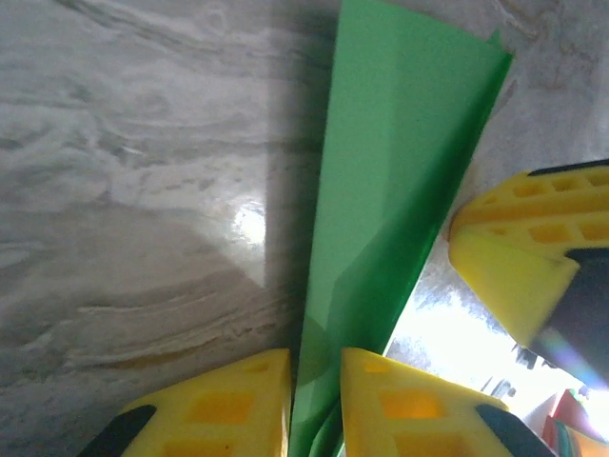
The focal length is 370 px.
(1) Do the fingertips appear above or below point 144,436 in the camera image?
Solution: In the camera image, the fingertips are above point 144,436.
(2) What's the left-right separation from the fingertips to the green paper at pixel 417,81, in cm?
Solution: Roughly 2.5 centimetres right.
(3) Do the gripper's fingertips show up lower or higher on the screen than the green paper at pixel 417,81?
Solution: The gripper's fingertips are lower in the photo.
